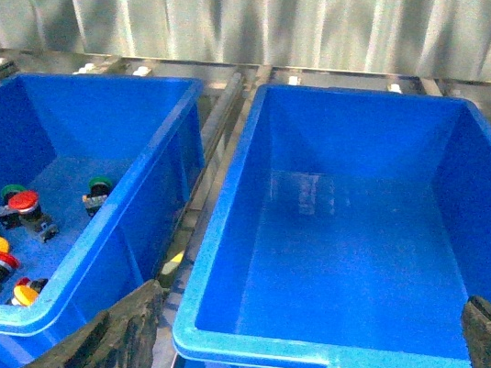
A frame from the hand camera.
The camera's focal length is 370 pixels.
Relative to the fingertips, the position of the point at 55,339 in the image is lower.
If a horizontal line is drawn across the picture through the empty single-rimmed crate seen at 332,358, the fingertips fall above it.
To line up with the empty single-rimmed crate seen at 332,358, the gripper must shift right.
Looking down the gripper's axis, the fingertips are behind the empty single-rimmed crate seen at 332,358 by 0.09 m.
